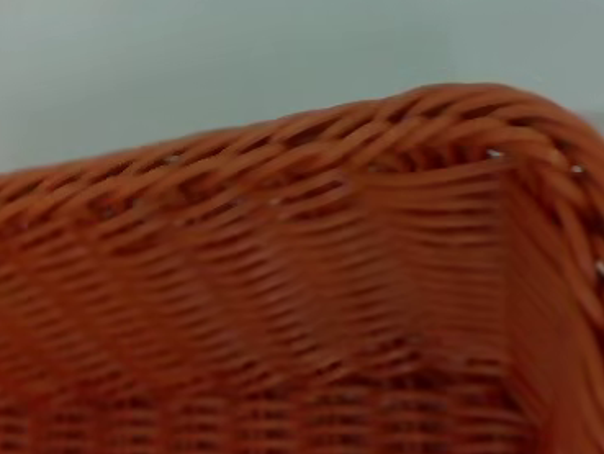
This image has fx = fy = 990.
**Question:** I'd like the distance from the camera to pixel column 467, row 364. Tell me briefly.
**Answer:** Somewhere near 11.9 inches.

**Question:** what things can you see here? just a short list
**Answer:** an orange-brown woven basket, a pale plain surface

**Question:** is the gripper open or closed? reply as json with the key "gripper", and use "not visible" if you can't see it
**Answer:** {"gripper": "not visible"}

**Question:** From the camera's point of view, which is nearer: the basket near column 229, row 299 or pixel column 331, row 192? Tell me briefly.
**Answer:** Pixel column 331, row 192, by the look of it.

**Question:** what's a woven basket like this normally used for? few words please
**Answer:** holding or storing things

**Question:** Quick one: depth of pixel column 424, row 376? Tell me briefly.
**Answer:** About 12.1 inches from the camera.

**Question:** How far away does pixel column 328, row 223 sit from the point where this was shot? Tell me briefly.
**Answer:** 10.2 inches from the camera.

